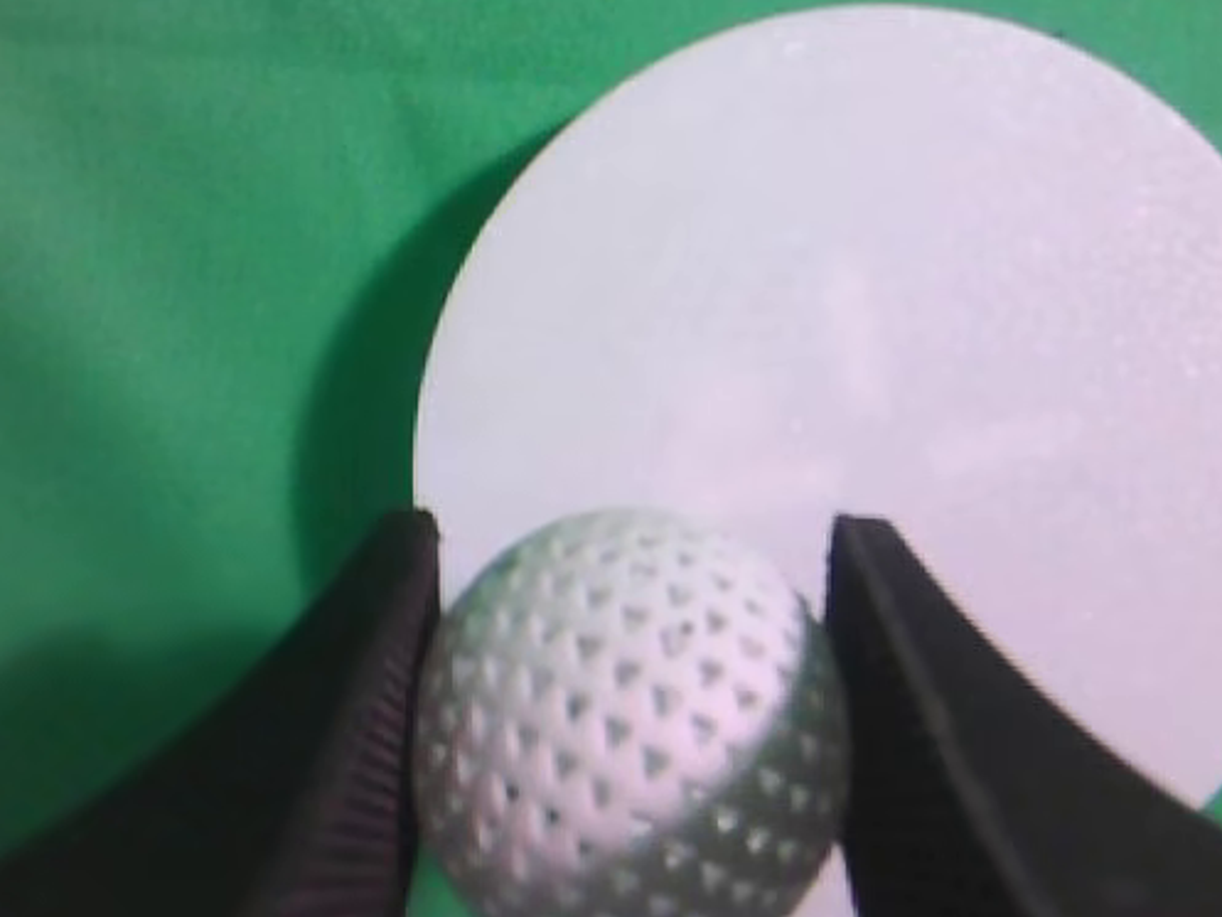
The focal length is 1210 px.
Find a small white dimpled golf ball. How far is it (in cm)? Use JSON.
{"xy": [633, 755], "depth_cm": 9.4}
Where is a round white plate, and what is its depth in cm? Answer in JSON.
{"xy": [883, 261], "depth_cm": 16.3}
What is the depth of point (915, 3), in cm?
17.2
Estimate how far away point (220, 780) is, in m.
0.073
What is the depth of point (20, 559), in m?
0.183
